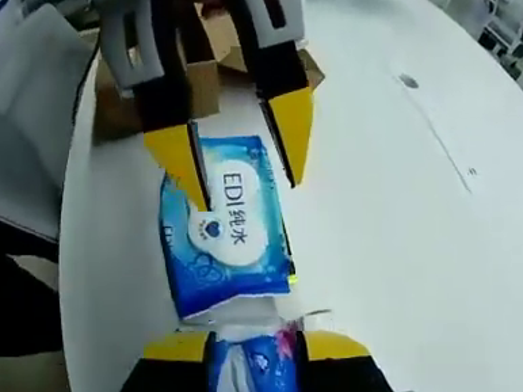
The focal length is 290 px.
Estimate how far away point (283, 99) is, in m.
0.118
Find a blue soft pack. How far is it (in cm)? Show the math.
Pixel: (226, 252)
Edge pixels: (163, 234), (280, 211)
Size in pixels = sqrt((280 - 163)^2 + (234 - 211)^2) = 119 px
Physical size: about 11.6 cm
Depth = focal length * physical size / size in pixels = 290 * 11.6 / 119 = 28.3 cm
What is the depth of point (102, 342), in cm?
23.9
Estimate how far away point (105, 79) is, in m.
0.288
